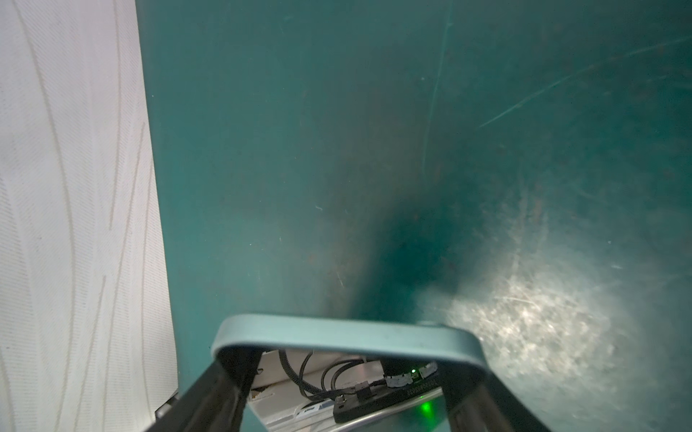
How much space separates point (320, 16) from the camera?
0.430ft

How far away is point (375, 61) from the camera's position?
0.124m

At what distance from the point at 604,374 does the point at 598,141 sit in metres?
0.094

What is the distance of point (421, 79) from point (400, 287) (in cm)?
10.2

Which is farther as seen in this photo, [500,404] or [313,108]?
[313,108]

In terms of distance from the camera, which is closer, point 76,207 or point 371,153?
point 371,153

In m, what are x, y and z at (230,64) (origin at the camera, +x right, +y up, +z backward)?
(-0.074, 0.089, -0.162)

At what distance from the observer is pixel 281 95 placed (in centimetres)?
14.9

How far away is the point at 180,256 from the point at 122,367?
0.449ft

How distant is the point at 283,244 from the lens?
0.548 feet

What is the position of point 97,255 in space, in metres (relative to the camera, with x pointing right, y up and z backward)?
(-0.219, -0.041, -0.216)

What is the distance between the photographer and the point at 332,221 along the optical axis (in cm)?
14.9

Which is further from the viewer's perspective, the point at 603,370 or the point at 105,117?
the point at 105,117

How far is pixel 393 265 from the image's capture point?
0.449ft

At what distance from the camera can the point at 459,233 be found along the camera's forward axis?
0.394ft

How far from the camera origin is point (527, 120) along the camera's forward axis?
0.102m

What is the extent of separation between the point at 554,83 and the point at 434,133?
0.047m
